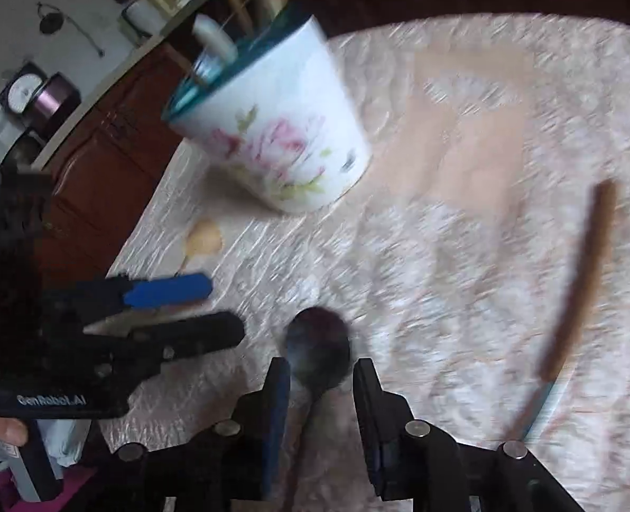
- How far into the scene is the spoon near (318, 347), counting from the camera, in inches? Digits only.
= 6.2
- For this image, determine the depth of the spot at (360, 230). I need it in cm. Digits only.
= 19.1
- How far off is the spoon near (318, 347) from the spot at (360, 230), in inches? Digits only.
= 2.9
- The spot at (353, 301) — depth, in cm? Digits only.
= 16.6
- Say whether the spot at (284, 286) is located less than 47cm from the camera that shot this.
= yep
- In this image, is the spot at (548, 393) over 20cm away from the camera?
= nope
